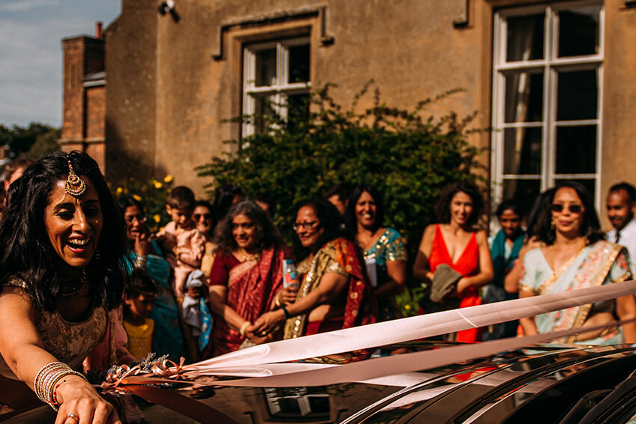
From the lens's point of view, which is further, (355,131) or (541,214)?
(355,131)

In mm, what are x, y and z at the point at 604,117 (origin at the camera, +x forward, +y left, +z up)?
(7695, -2983, 987)

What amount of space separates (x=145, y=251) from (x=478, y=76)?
4.67 metres

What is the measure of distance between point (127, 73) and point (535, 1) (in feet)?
19.8

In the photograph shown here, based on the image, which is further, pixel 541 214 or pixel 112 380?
pixel 541 214

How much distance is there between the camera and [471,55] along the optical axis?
838 centimetres

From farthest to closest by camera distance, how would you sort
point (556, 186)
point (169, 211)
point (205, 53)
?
point (205, 53) → point (169, 211) → point (556, 186)

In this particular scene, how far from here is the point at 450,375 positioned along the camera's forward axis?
188cm

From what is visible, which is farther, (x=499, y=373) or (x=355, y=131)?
(x=355, y=131)

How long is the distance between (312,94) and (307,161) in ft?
3.65

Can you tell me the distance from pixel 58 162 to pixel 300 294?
8.36ft

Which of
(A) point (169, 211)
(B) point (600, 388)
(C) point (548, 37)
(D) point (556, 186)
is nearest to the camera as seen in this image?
(B) point (600, 388)

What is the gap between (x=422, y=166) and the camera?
26.5 feet

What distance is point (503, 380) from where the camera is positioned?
1.76 meters

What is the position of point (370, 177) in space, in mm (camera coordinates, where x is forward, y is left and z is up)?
(8283, -598, 395)

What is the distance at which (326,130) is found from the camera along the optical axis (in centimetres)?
895

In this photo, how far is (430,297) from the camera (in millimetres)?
5410

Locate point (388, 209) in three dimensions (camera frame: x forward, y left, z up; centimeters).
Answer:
(802, -78, 3)

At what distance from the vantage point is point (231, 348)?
468cm

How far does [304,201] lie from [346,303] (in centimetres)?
76

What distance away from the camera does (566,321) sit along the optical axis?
403cm

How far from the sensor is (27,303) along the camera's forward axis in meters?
2.19

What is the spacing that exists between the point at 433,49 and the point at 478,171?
1.54 meters
